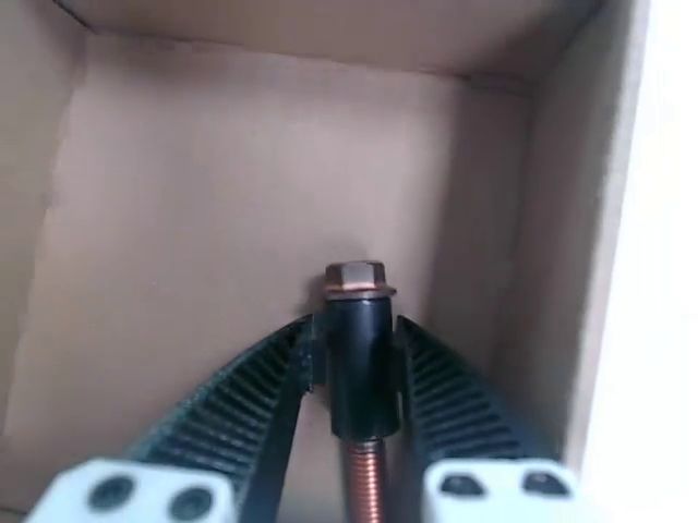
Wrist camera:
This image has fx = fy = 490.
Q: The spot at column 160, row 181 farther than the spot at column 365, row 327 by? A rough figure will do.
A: Around 3 cm.
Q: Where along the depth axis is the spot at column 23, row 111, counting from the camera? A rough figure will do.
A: Around 14 cm.
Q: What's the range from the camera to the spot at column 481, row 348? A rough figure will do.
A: Around 14 cm.
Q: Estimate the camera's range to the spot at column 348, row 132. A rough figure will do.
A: Around 15 cm.
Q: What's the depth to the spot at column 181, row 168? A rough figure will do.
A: Around 15 cm.
